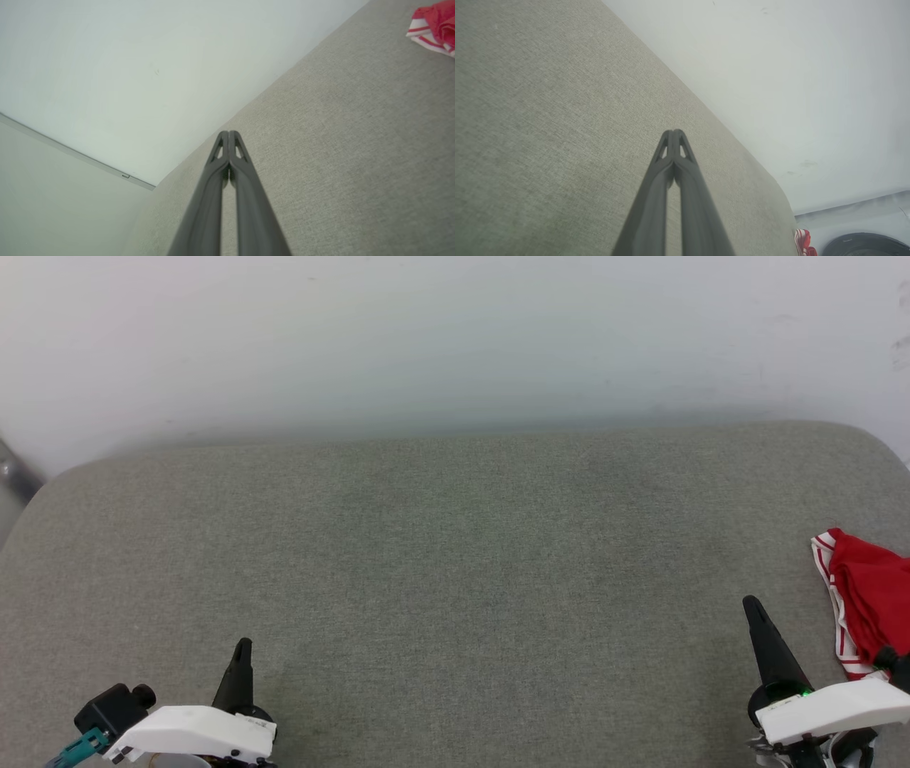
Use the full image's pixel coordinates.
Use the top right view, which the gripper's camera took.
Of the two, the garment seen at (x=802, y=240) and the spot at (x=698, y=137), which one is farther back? the garment seen at (x=802, y=240)
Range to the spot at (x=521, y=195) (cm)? 12.1 centimetres
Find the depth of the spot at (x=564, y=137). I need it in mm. 159 millimetres
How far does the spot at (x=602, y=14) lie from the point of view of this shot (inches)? 12.6 inches
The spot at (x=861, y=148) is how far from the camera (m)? 0.710 metres
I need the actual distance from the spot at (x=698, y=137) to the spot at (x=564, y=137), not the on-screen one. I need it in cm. 22.6 centimetres
